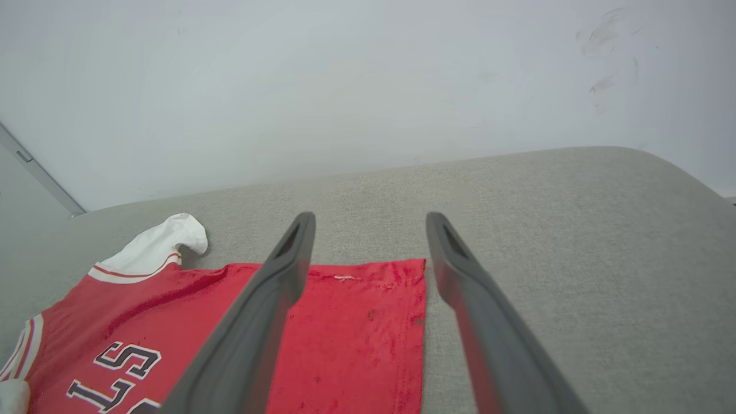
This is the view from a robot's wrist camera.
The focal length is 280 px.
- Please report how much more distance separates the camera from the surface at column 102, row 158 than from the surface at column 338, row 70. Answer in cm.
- 20 cm
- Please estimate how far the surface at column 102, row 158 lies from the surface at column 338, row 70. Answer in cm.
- 70 cm
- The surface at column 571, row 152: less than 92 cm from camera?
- yes
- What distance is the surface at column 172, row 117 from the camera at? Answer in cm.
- 62 cm
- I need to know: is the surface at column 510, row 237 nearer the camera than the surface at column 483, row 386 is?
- no
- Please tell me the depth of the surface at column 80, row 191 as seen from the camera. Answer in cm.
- 82 cm
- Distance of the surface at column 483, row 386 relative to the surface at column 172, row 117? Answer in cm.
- 77 cm
